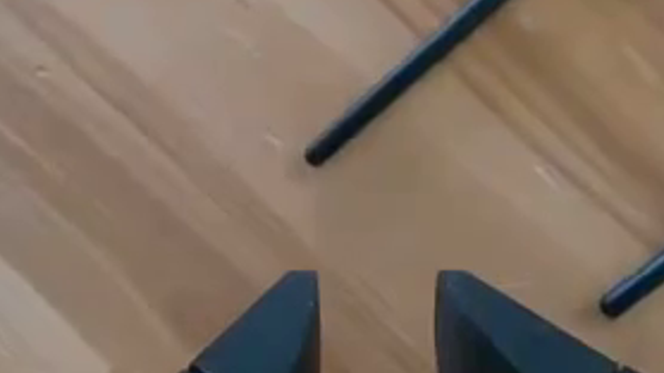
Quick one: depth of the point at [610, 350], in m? 0.167 metres.
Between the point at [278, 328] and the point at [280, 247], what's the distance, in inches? 3.6 inches.
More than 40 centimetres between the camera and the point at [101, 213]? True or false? False.
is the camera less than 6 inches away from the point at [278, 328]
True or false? True.
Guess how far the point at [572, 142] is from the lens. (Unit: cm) 17.1 centimetres.
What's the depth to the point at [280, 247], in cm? 17.5 centimetres.
